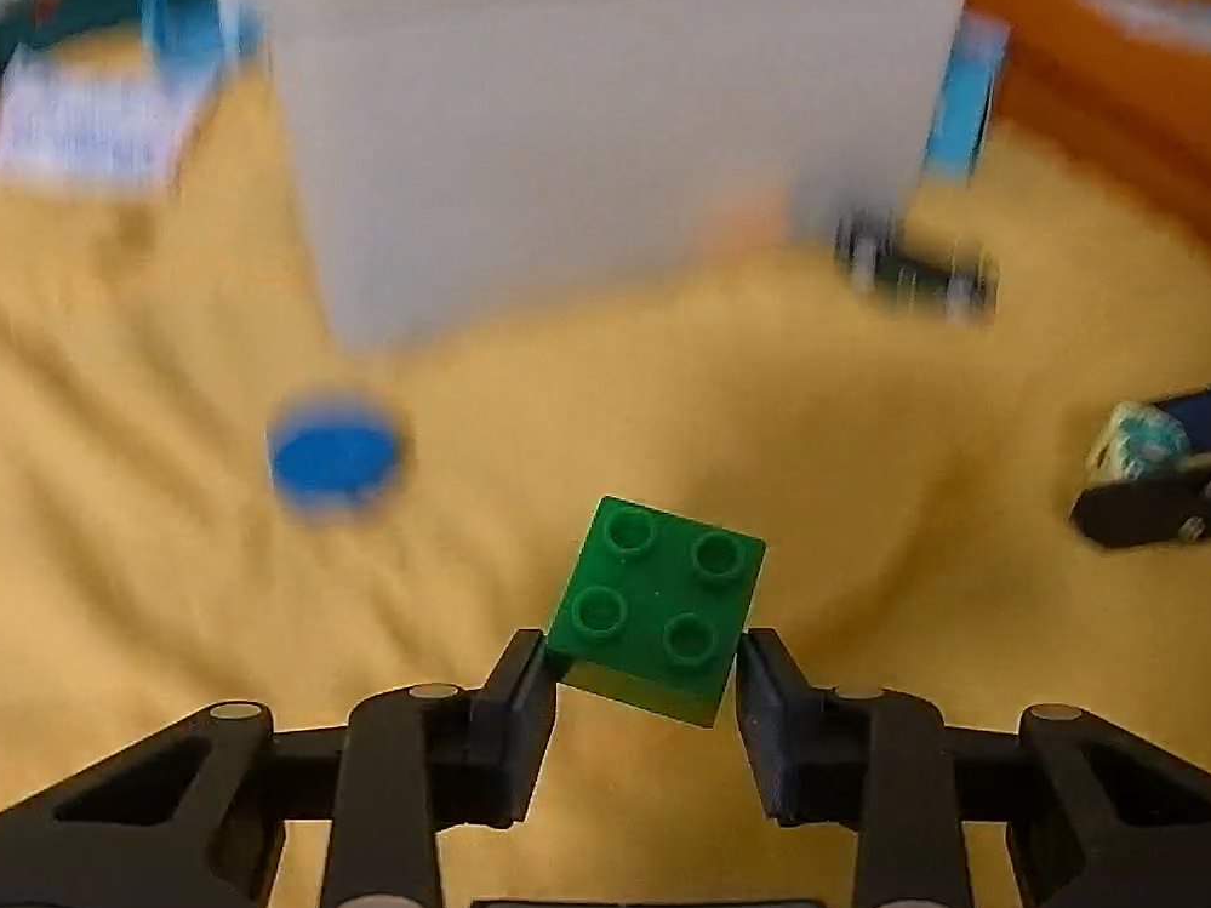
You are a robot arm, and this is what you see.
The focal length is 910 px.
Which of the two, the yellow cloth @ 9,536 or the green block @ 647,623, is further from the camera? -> the yellow cloth
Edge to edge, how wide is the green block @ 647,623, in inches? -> about 1.1 inches
